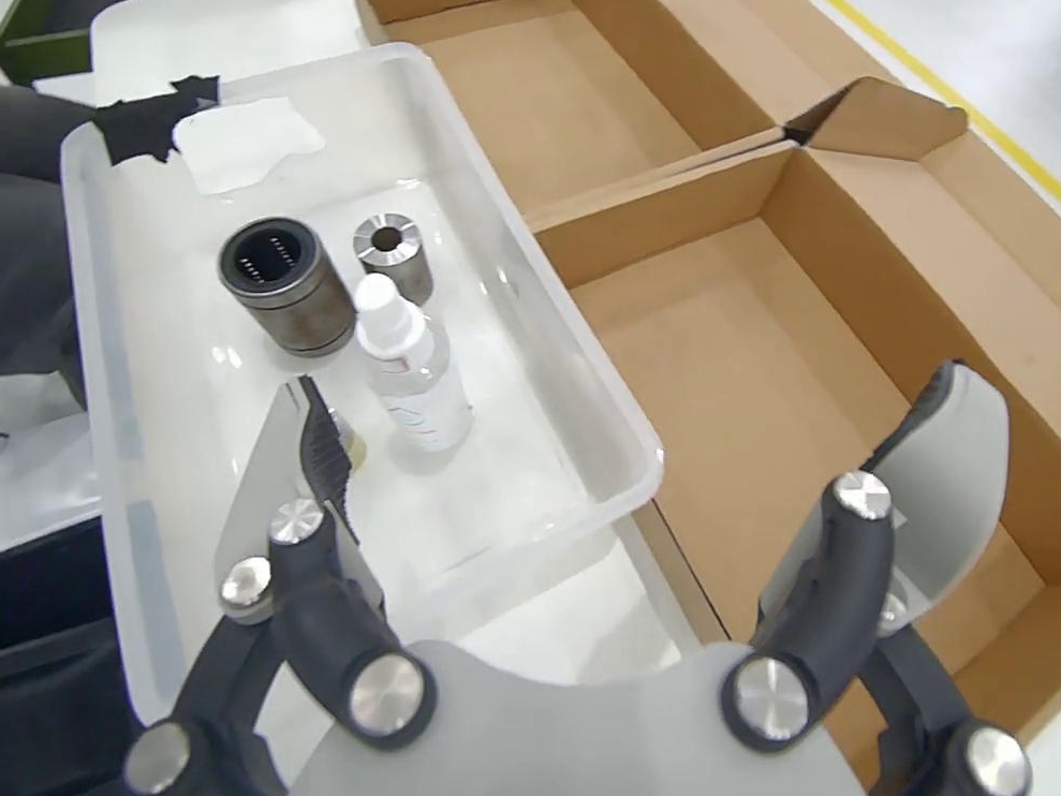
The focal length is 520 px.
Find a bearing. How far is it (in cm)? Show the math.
Position in the image: (284, 280)
Opposite edges: (242, 229), (345, 344)
Apparent size = sqrt((345 - 242)^2 + (344 - 229)^2) = 154 px
Real size ≈ 8.3 cm
Depth = focal length * real size / apparent size = 520 * 8.3 / 154 = 28.0 cm
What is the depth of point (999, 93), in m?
1.747
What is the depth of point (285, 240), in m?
0.277
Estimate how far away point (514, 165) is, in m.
0.396
